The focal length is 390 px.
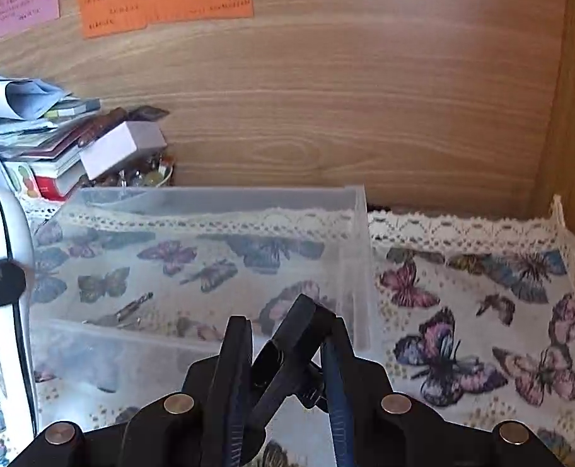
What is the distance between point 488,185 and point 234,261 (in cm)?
28.9

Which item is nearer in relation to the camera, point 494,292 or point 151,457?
point 151,457

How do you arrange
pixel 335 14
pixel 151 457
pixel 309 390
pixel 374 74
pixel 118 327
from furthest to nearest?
pixel 374 74 > pixel 335 14 > pixel 118 327 > pixel 309 390 > pixel 151 457

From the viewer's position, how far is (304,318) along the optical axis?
0.109 metres

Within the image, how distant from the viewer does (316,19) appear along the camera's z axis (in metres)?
0.334

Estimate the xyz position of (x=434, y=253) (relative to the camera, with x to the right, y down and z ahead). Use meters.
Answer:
(0.134, 0.018, 0.340)

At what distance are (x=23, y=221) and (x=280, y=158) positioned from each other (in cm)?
32.2

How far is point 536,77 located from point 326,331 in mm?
369

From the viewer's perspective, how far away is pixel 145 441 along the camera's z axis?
64 millimetres

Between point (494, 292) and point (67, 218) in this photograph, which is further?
point (67, 218)

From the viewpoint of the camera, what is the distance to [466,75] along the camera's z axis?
0.336 meters

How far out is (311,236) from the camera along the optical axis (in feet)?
1.205

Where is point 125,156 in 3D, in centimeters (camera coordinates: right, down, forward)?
(-16.5, -7.9, 36.8)

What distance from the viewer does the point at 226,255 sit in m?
0.352

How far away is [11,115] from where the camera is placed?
321mm

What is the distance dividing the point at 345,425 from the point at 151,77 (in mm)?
417

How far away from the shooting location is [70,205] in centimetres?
31.0

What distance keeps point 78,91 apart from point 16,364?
388 millimetres

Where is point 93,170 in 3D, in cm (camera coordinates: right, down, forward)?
(-20.7, -6.8, 37.7)

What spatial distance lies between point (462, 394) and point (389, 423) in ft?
0.623

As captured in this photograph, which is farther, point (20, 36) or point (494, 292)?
point (20, 36)

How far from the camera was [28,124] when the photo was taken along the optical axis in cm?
33.8

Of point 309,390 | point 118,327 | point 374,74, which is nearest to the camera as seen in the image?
point 309,390
